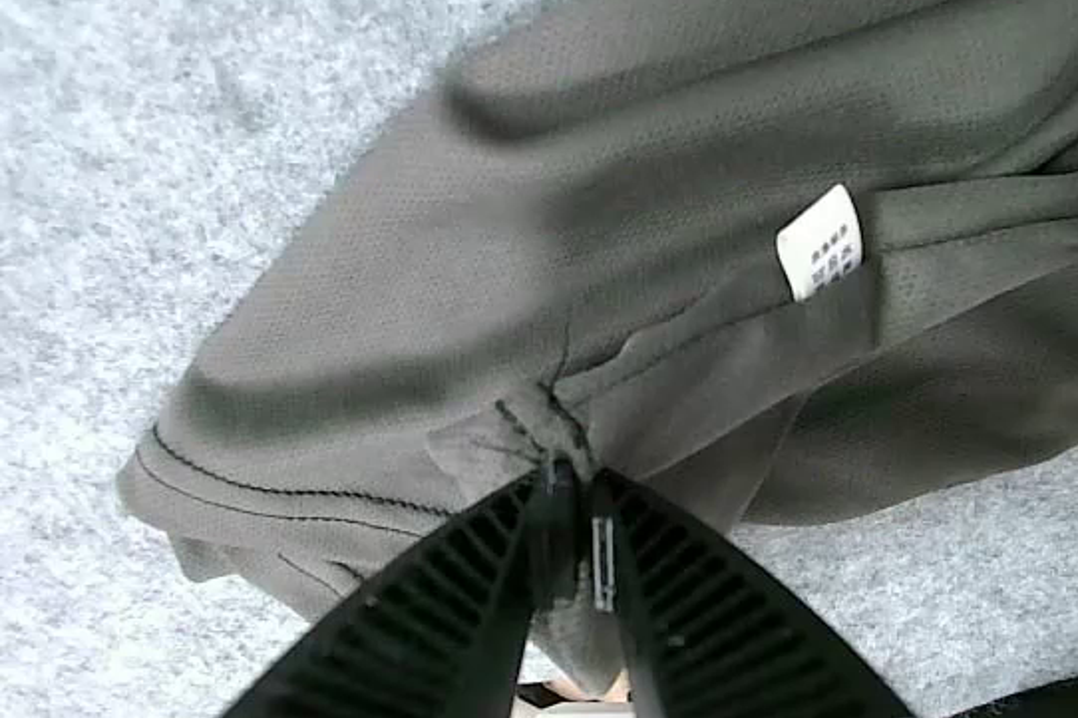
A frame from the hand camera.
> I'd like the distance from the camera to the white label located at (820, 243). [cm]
Along the camera's viewing axis, the white label located at (820, 243) is 16.7 centimeters out.
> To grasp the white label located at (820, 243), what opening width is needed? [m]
For the white label located at (820, 243), the width is 0.016 meters.
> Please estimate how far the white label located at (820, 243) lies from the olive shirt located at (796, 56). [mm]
From the white label located at (820, 243) to the olive shirt located at (796, 56) it is 34 millimeters.
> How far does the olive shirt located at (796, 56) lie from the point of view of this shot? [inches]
Seen from the camera, the olive shirt located at (796, 56) lies at a depth of 6.1 inches.
